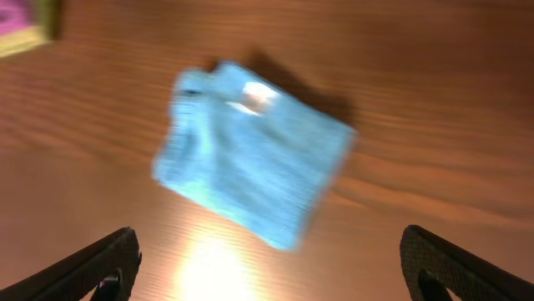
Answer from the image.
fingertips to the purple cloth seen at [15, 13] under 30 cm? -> No.
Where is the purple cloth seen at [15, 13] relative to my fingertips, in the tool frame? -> 26.4 cm left, 8.3 cm up, 24.3 cm forward.
